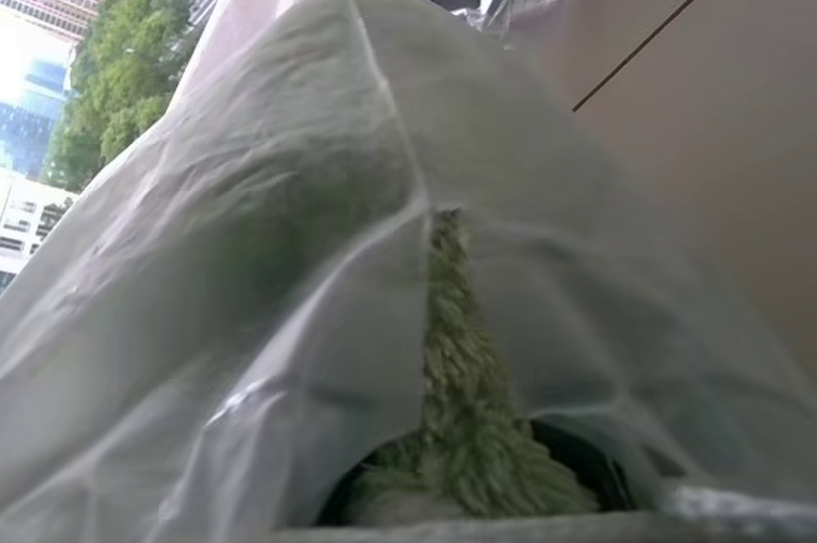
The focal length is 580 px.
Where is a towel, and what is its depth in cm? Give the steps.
Position in the image: (465, 451)
Edge pixels: (451, 210), (470, 518)
Span in pixels = √((470 − 451)² + (518 − 210)²) = 309 px
Actual span ≈ 3.4 cm
Depth = focal length × actual span / span in pixels = 580 × 3.4 / 309 = 6.4 cm
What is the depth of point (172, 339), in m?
0.070
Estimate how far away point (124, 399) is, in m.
0.066
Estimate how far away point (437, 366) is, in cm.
6.1
